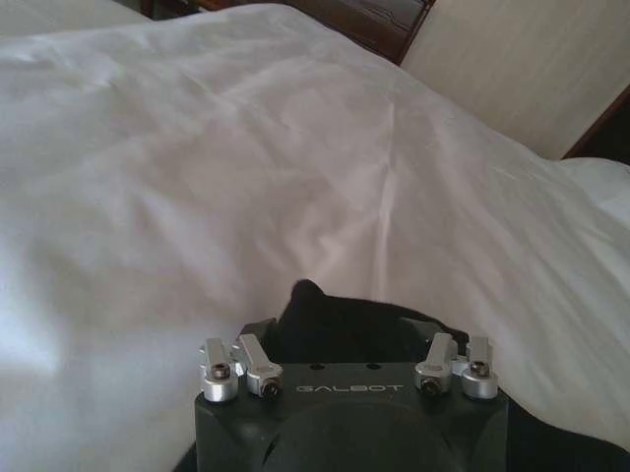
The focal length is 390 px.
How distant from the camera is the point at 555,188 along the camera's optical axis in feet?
2.72

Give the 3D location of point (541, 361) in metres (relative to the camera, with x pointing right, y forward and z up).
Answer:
(0.178, 0.306, -0.095)

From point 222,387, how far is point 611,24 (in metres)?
3.48

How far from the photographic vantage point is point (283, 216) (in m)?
0.30

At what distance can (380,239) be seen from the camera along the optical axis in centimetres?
32.7

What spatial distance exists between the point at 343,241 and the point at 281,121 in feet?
0.67

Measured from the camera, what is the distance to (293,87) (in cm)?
55.4

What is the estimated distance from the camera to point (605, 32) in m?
2.60

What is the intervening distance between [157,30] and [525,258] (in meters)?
0.56

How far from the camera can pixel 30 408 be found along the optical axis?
139 mm

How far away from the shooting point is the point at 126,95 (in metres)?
0.33

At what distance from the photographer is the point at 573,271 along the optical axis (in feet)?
1.58

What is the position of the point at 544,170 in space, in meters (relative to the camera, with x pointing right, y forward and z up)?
(0.587, 0.996, 0.182)

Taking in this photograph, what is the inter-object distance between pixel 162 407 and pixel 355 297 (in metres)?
0.14

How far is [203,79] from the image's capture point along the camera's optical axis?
447mm

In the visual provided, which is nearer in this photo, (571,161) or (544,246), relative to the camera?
(544,246)

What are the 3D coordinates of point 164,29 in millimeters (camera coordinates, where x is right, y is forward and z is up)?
(-214, 545, 298)

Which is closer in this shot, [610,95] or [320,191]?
[320,191]

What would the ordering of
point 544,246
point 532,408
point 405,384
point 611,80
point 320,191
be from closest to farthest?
1. point 405,384
2. point 532,408
3. point 320,191
4. point 544,246
5. point 611,80

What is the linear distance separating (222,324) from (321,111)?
38.7cm

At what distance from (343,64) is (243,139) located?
0.54 meters

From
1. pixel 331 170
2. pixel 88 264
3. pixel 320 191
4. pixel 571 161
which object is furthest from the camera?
pixel 571 161

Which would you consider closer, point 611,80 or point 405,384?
point 405,384
